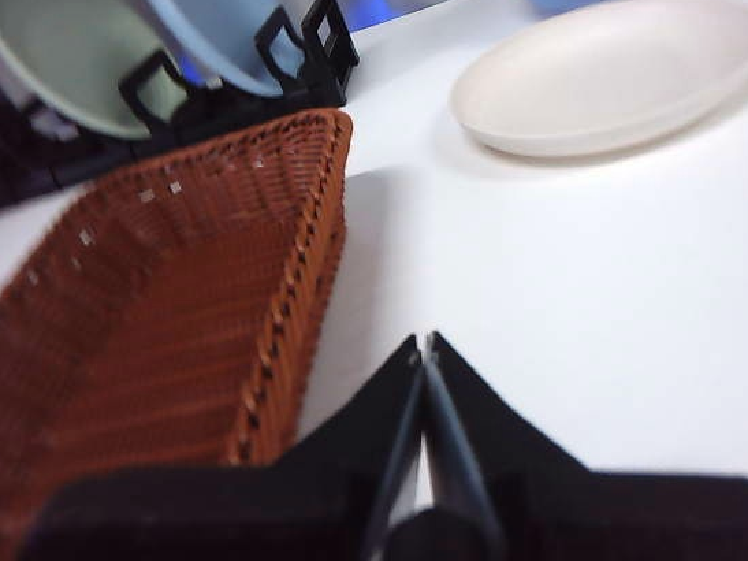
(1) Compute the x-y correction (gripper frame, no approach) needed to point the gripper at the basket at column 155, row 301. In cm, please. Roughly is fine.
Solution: You'd move 17 centimeters left and 11 centimeters down.
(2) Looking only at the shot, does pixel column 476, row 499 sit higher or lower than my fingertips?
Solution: Pixel column 476, row 499 is lower in the shot.
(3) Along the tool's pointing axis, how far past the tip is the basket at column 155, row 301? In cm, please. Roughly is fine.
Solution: I'd say 25 centimeters.
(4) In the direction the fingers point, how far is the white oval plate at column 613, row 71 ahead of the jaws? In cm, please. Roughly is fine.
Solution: 35 centimeters ahead.
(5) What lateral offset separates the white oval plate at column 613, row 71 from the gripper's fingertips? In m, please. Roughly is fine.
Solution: It's 0.13 meters right.
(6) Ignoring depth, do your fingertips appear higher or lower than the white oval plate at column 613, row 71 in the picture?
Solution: The fingertips are lower in the picture.
